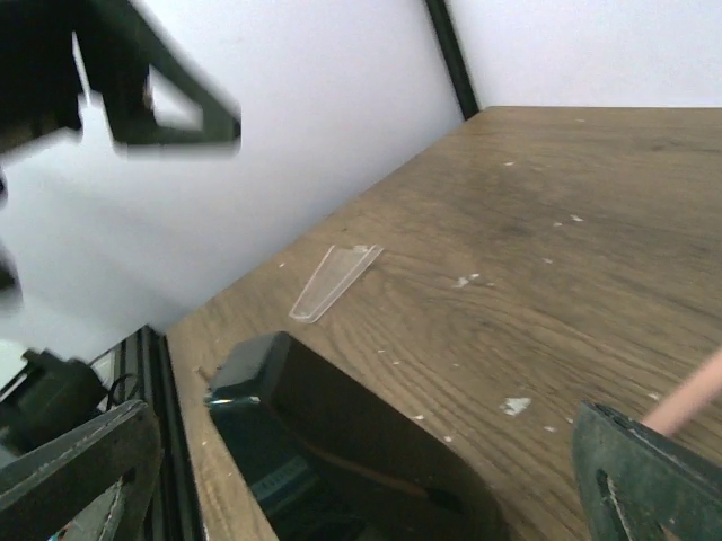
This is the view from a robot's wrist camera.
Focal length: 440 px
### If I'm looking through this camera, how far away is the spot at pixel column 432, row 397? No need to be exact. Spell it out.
thirty-seven centimetres

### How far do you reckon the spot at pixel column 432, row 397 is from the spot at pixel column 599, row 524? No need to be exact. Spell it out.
twenty-nine centimetres

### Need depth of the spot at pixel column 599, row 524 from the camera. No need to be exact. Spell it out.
eight centimetres

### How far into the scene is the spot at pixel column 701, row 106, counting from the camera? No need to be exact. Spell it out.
fifty-three centimetres

